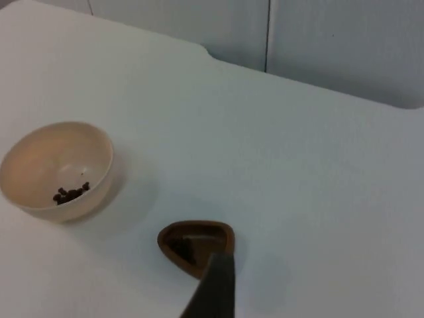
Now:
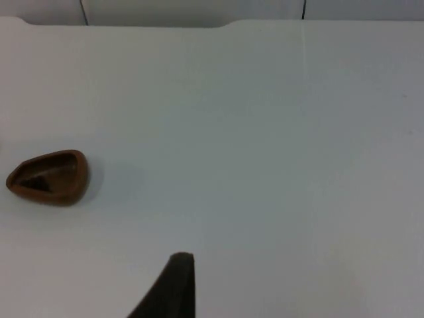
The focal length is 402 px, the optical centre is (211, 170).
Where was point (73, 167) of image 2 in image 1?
[221, 241]
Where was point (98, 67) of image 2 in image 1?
[266, 126]
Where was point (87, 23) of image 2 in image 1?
[265, 69]
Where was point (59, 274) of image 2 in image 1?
out of view
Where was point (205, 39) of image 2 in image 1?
[389, 121]
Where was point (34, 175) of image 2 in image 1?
[183, 237]
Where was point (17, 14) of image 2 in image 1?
[202, 45]
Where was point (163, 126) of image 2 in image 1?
[319, 218]
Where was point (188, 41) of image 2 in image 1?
[368, 119]
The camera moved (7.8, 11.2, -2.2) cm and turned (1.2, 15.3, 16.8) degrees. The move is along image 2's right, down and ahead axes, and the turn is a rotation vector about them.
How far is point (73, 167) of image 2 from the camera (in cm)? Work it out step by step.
Match in image 1: (221, 241)
Lens distortion: small
With the camera's turn undone = (221, 241) rotated by (-1.2, -15.3, -16.8) degrees = (135, 261)
Shift in y = 261 − 167 = 94 px
Pixels from centre = 261 − 170 = 91 px
Depth = (focal length × move down − pixels from centre × move ahead) ÷ shift = (402 × 11.2 − 91 × (-2.2)) ÷ 94 = (4502.4 − (-200.2)) ÷ 94 = 4702.6 ÷ 94 = 50.0 cm
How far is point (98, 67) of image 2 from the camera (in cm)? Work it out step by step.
Match in image 1: (266, 126)
Lens distortion: small
With the camera's turn undone = (266, 126) rotated by (-1.2, -15.3, -16.8) degrees = (146, 136)
Shift in y = 136 − 67 = 69 px
Pixels from centre = 136 − 170 = -34 px
Depth = (focal length × move down − pixels from centre × move ahead) ÷ shift = (402 × 11.2 − (-34) × (-2.2)) ÷ 69 = (4502.4 − 74.8) ÷ 69 = 4427.6 ÷ 69 = 64.2 cm
